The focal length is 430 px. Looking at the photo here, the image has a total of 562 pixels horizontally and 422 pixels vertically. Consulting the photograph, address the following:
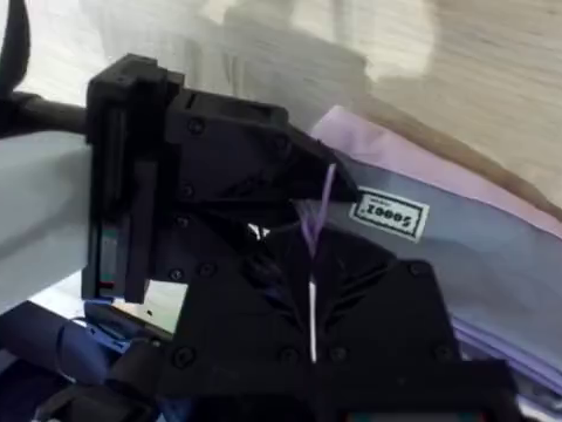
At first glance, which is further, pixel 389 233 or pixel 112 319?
pixel 112 319

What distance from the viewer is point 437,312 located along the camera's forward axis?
129 millimetres

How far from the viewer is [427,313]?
12.9cm

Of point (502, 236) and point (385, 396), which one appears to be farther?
point (502, 236)

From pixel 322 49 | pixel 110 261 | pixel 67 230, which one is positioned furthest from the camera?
pixel 322 49

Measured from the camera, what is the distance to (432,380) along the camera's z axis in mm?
101

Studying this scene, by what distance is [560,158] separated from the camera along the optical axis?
0.241 m

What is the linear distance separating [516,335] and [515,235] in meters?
0.053

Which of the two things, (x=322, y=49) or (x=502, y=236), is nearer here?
(x=502, y=236)

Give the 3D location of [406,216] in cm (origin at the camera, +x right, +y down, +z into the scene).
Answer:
(6.7, 0.3, 22.3)

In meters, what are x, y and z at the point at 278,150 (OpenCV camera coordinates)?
(-0.001, -0.026, 0.183)

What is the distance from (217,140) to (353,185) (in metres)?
0.078

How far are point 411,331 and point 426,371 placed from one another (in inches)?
0.76

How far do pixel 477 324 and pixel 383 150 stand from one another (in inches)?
3.93

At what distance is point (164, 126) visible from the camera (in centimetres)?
17.4

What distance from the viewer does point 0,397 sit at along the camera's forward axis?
1535mm

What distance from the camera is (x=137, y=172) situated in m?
0.170

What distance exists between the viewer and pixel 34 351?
5.340 ft

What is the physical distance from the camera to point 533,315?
0.201m

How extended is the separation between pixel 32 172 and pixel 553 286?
236mm

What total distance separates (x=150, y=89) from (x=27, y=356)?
185.1 centimetres

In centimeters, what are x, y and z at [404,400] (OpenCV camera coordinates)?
(2.8, 4.3, 9.7)

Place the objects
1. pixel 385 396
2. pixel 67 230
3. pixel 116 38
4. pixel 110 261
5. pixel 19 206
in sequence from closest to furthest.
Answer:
pixel 385 396 < pixel 19 206 < pixel 67 230 < pixel 110 261 < pixel 116 38
